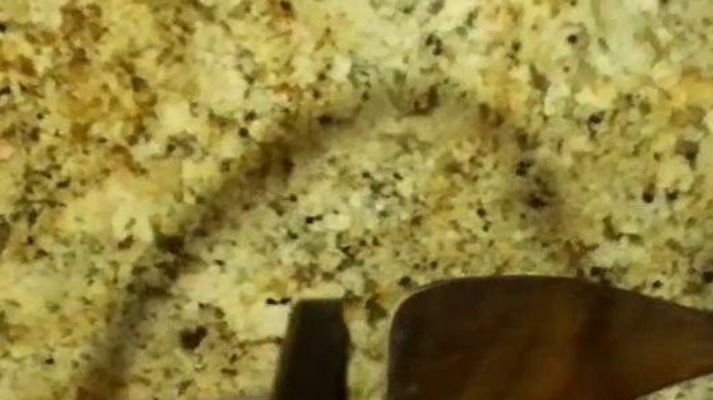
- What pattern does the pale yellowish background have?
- Speckles in brown, black and cream
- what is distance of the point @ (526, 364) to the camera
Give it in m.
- 0.354 m
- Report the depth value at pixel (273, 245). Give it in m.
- 0.360 m
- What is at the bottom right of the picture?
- It is a smooth, dark brown, flat-looking object with a rounded corner, though exactly what it is isn't clear.
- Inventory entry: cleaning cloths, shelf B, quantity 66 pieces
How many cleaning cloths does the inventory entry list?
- The entry lists 66 pieces.
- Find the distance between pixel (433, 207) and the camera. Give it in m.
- 0.358 m
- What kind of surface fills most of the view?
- A stone countertop that looks like granite
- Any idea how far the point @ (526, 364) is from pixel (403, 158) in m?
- 0.087 m
